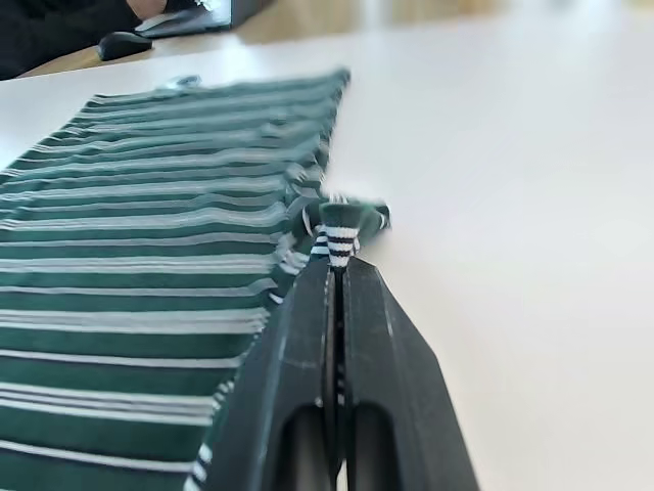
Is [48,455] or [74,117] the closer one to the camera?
[48,455]

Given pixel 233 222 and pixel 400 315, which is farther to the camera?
pixel 233 222

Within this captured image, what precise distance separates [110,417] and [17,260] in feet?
0.481

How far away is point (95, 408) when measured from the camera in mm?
133

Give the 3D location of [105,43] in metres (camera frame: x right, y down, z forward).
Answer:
(-0.437, -0.417, 0.594)

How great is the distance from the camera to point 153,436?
124 mm

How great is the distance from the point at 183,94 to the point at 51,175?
16.7 cm

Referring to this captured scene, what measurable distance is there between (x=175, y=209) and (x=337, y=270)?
0.174m

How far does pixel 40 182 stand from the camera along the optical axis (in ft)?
0.893

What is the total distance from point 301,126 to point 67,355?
22.8 cm

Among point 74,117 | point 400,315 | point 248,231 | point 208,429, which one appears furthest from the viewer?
point 74,117

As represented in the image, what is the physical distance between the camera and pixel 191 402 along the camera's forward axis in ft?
0.426

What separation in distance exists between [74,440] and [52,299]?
0.083 meters

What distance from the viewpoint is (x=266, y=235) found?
0.178m

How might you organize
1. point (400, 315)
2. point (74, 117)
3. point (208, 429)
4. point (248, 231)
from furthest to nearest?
point (74, 117) > point (248, 231) > point (208, 429) > point (400, 315)

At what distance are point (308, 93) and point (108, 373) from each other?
0.968 feet

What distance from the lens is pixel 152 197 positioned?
0.229m

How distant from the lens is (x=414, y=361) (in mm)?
59

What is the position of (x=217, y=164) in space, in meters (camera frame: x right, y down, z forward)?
(-0.091, -0.075, 0.248)

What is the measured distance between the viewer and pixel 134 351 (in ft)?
0.472

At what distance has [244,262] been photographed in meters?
0.166

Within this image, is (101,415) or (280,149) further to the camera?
(280,149)

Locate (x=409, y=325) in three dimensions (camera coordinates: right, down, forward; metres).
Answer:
(0.016, 0.014, 0.064)
